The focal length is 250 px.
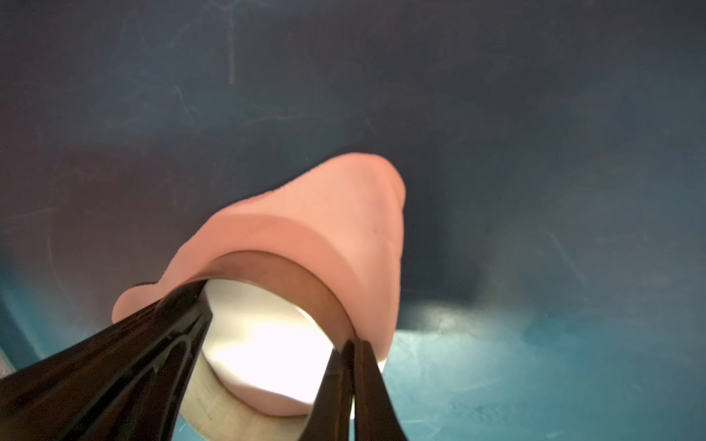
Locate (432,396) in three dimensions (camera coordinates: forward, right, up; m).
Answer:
(0.104, 0.035, -0.071)

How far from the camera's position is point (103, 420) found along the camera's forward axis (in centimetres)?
7.8

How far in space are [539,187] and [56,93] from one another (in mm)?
174

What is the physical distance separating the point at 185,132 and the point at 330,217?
0.195 ft

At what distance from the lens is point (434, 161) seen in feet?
0.253

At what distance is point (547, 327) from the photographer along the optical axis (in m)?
0.086

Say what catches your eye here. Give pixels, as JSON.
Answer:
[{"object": "metal ring", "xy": [214, 401]}]

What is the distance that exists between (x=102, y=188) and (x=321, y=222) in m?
0.096

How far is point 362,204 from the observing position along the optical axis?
0.086 meters

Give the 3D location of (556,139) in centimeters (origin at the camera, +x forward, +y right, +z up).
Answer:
(7.0, 5.9, 2.0)

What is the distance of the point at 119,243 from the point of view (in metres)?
0.111

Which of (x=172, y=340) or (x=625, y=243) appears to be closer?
(x=625, y=243)

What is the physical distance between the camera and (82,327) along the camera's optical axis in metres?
0.134

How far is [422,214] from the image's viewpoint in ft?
0.271

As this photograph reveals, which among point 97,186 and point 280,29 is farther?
point 97,186

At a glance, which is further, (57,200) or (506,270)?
(57,200)

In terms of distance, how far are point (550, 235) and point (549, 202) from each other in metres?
0.010

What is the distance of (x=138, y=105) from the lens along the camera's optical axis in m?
0.090
